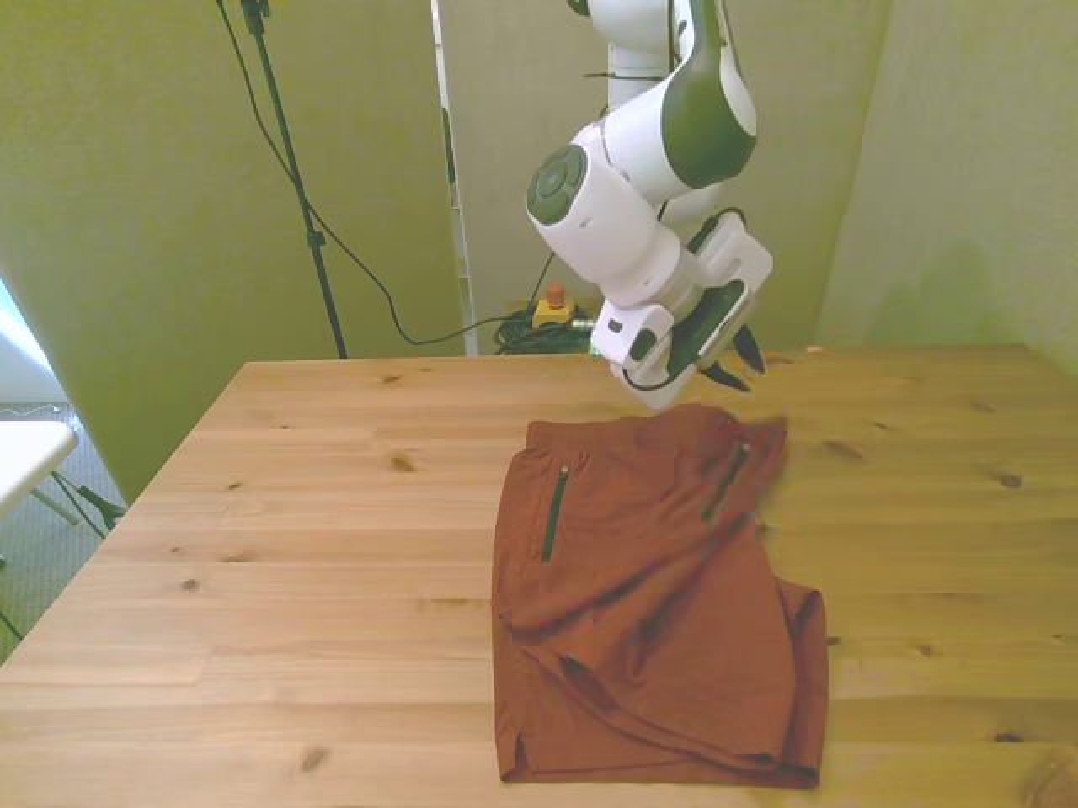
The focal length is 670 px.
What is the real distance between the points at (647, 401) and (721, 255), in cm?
15.9
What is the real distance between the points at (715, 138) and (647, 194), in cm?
8.0
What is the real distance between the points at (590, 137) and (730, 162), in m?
0.124
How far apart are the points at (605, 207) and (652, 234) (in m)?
0.057
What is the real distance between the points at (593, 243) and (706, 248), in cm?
15.3
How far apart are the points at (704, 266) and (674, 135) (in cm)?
14.0
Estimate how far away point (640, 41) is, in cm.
70.2
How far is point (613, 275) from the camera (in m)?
0.580
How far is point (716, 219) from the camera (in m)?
0.640
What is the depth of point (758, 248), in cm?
66.1
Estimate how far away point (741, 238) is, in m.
0.646
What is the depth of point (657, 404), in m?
0.683
